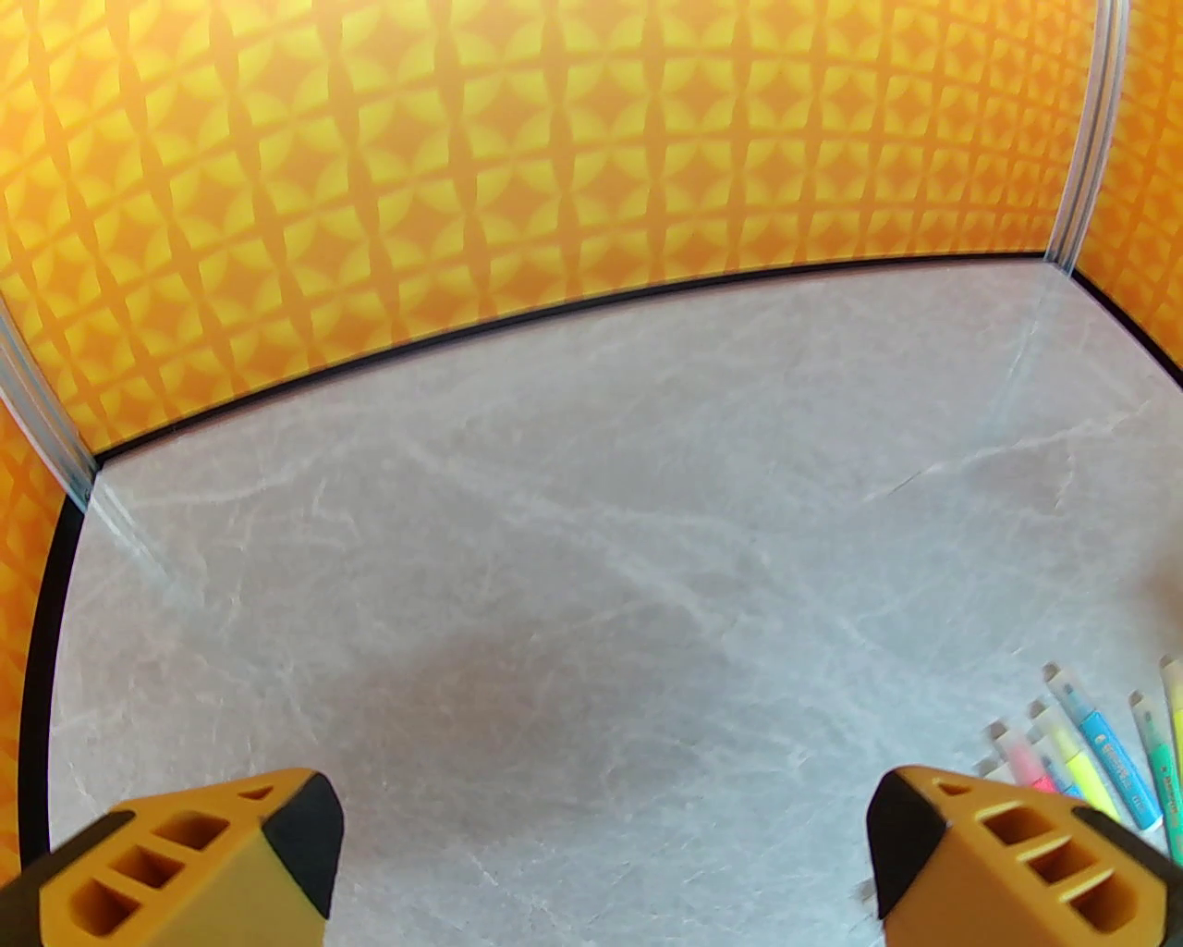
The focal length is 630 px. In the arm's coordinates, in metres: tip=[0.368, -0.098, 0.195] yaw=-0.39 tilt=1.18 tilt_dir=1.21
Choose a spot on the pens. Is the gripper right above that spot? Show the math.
Pens: at (1078, 762)
Where the gripper would land: (594, 877)
Offset right in the picture ≈ 0.263 m
Offset up in the picture ≈ 0.002 m
Picture right, in the arm's axes = (cos(yaw), sin(yaw)) = (cos(-0.39), sin(-0.39)) = (0.925, -0.380)
Picture up, in the arm's axes = (-sin(yaw), cos(yaw)) = (0.380, 0.925)
Move = offset right · picture right + offset up · picture up = 0.263 · (0.925, -0.380) + 0.002 · (0.380, 0.925) = (0.244, -0.098) m
New position = tip + move = (0.368, -0.098) + (0.244, -0.098) = (0.612, -0.196) m
Distance to move = √(0.244² + (-0.098)²) = 0.263 m
Lined up (within 0.02 m)? 0.263 ≥ 0.02, so no
